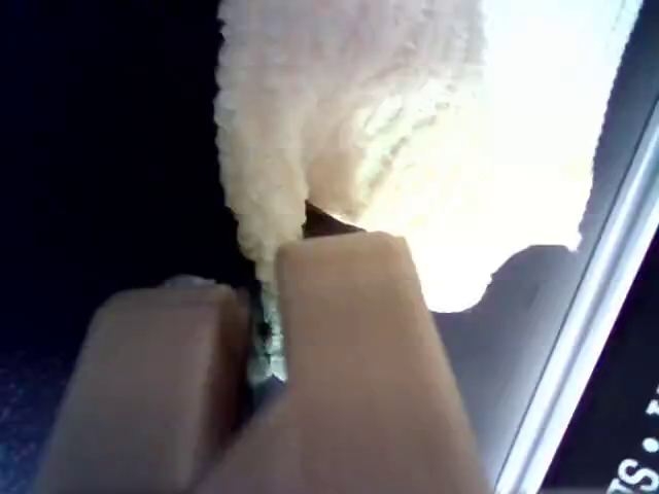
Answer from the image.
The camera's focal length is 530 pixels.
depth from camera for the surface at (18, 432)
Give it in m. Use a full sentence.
Along the camera's viewing axis, the surface at (18, 432) is 0.129 metres out.
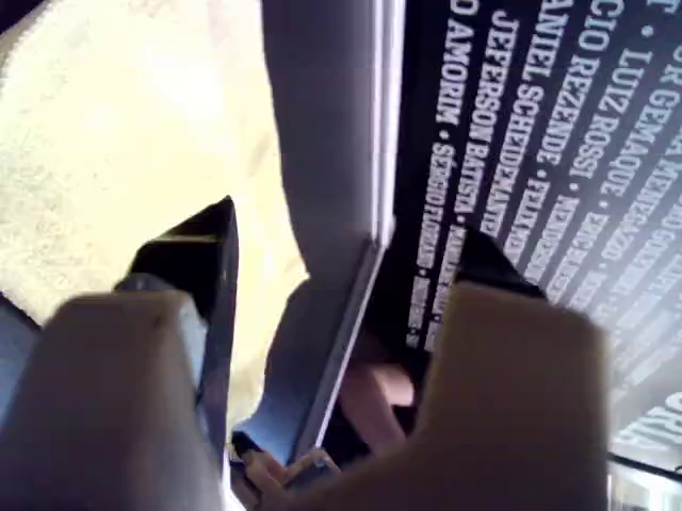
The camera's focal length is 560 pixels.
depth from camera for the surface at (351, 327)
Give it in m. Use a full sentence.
Along the camera's viewing axis, the surface at (351, 327) is 0.798 metres out.
